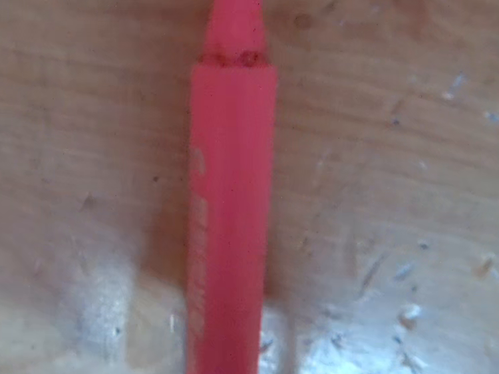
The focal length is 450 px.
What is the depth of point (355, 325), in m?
0.097
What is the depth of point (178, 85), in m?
0.086
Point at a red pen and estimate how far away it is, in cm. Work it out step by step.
Location: (233, 76)
Edges: (190, 204), (268, 207)
Size in the image = sqrt((268 - 190)^2 + (207 - 204)^2) = 78 px
Physical size: about 1.4 cm
Depth = focal length * physical size / size in the image = 450 * 1.4 / 78 = 8.1 cm
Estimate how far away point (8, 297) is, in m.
0.104
